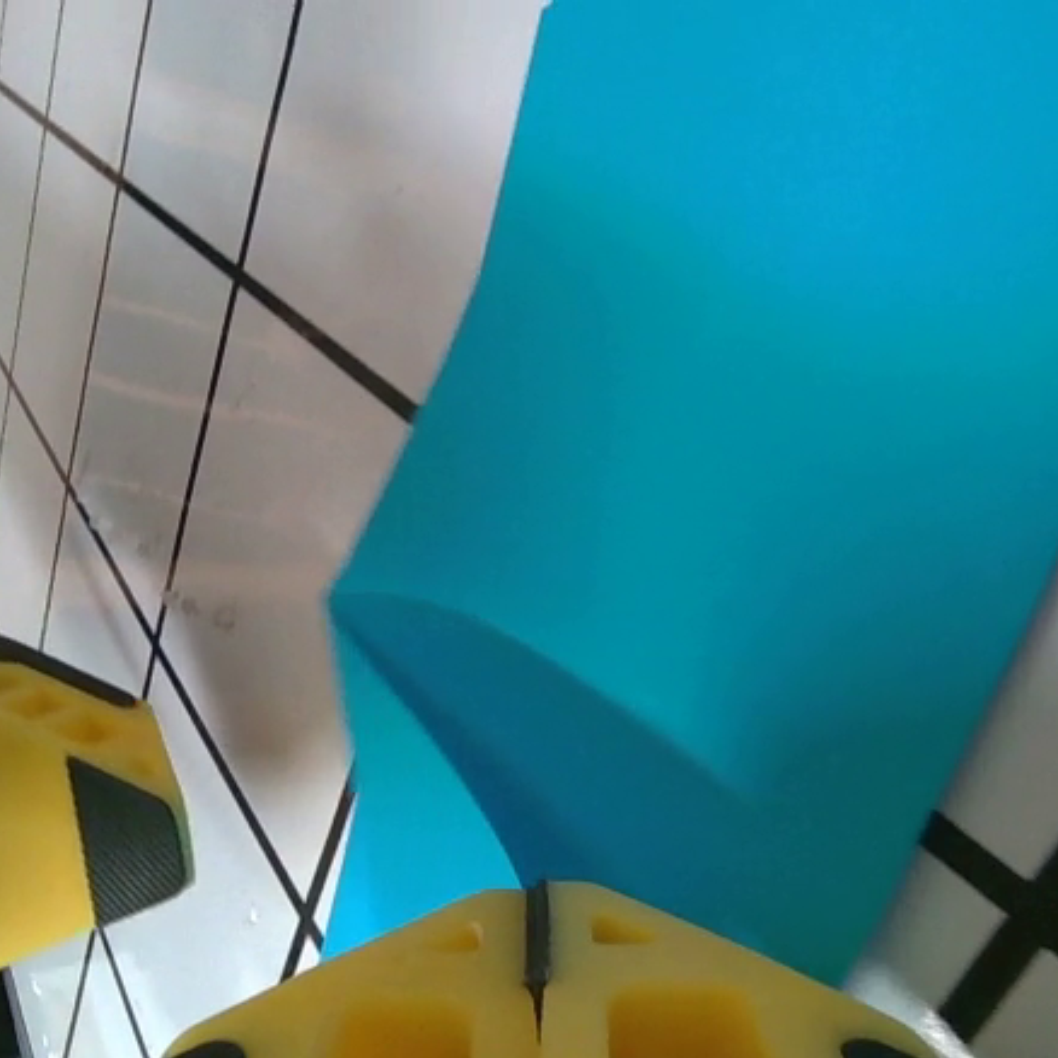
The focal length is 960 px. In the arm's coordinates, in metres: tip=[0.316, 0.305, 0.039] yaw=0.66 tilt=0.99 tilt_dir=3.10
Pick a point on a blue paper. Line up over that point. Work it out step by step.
Blue paper: at (694, 580)
Going straight down, the gripper lands at: (713, 900)
Offset right in the picture ≈ 0.000 m
Offset up in the picture ≈ 0.037 m
Picture right, in the arm's axes = (cos(yaw), sin(yaw)) = (cos(0.66), sin(0.66)) = (0.790, 0.613)
Picture up, in the arm's axes = (-sin(yaw), cos(yaw)) = (-0.613, 0.790)
Move = offset right · picture right + offset up · picture up = 0.000 · (0.790, 0.613) + 0.037 · (-0.613, 0.790) = (-0.023, 0.029) m
New position = tip + move = (0.316, 0.305) + (-0.023, 0.029) = (0.293, 0.334) m
Distance to move = √((-0.023)² + 0.029²) = 0.037 m
Lined up before moving (within 0.02 m)? 0.037 ≥ 0.02, so no
